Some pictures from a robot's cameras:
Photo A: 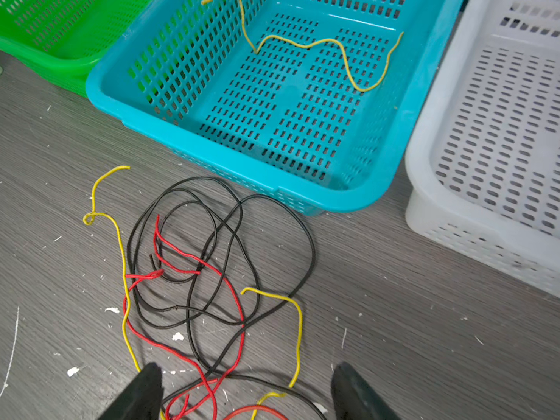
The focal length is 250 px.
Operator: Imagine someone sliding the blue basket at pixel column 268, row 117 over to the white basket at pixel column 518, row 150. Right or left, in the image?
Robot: right
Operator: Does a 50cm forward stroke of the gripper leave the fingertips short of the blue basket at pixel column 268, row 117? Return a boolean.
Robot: false
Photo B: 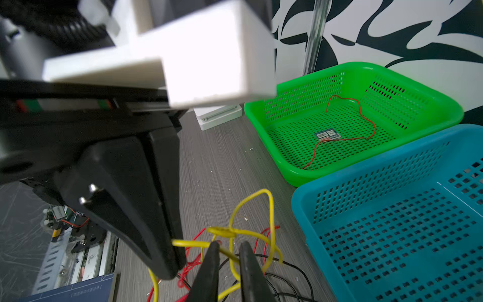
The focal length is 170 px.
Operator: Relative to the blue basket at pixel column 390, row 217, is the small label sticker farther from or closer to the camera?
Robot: farther
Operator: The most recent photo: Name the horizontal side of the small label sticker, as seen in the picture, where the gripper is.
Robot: left
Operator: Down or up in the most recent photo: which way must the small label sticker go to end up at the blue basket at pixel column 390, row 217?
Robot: down
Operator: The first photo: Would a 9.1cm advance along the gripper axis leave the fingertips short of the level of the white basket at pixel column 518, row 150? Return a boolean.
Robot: true
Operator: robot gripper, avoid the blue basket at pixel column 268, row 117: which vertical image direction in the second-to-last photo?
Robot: down
